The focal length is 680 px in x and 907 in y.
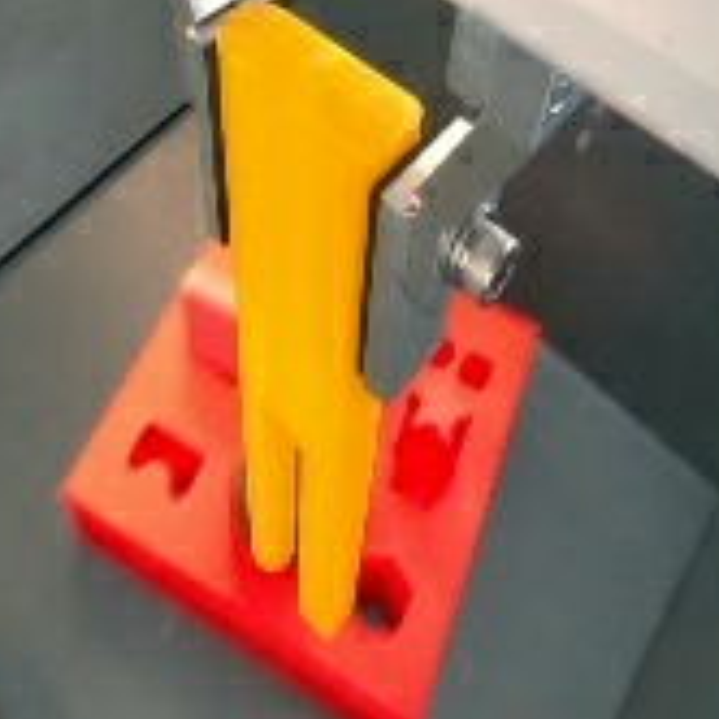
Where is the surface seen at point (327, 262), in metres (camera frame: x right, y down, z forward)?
(-0.006, -0.013, 0.126)

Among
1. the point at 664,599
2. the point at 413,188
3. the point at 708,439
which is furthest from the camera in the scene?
the point at 708,439

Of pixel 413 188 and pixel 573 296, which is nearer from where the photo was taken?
pixel 413 188

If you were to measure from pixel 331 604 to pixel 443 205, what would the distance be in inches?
5.05

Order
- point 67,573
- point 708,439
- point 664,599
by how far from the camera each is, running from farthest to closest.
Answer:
point 708,439 > point 664,599 > point 67,573

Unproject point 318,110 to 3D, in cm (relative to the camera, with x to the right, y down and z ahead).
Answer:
(-0.7, -3.1, 11.6)

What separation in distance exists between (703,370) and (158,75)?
18.59 inches

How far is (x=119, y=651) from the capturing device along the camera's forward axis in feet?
1.30

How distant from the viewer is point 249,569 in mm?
378

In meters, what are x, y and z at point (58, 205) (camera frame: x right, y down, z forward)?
(-0.249, -0.096, 0.541)

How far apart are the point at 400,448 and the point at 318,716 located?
0.13m

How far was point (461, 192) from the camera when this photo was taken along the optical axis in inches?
4.21

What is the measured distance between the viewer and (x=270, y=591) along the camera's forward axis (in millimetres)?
374

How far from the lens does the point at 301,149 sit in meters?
0.12

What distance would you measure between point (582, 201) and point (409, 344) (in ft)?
1.31

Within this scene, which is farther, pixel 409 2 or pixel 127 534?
pixel 409 2

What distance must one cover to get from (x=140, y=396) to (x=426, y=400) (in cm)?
18.0

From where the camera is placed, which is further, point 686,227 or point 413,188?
point 686,227

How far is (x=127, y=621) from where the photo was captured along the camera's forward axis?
1.327 ft

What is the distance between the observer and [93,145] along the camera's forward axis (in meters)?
0.56

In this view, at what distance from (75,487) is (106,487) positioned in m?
0.02

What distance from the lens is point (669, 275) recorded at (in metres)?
0.47

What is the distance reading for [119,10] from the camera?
58.0cm
